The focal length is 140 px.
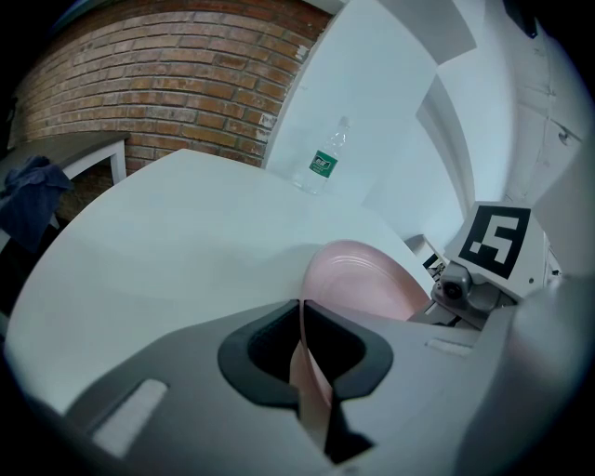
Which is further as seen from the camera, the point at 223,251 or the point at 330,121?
the point at 330,121

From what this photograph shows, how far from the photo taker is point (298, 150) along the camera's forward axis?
0.385m

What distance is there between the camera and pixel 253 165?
551 mm

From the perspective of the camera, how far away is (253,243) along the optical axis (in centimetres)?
17.4

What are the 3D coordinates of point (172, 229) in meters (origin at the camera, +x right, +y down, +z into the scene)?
(-0.146, -0.007, 0.129)

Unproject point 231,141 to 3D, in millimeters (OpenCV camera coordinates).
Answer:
(-269, -372, 465)

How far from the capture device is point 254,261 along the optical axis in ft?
0.506

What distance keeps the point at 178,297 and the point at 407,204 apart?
3.356ft

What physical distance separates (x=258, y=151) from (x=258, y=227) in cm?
47.7

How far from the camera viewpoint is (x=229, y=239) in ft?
0.526

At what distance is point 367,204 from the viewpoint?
0.643 metres

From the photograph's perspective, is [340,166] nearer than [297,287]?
No

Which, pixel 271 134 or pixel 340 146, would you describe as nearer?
pixel 340 146

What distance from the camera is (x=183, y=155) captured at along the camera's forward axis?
10.51 inches

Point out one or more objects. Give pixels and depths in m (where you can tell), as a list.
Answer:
- table [167,250]
- pink plate [372,278]: 0.195 m
- bottle [325,159]: 0.334 m
- wall [177,84]

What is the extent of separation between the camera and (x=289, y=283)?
154mm

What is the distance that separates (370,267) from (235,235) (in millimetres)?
201

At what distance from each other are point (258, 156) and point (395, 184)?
0.666 metres
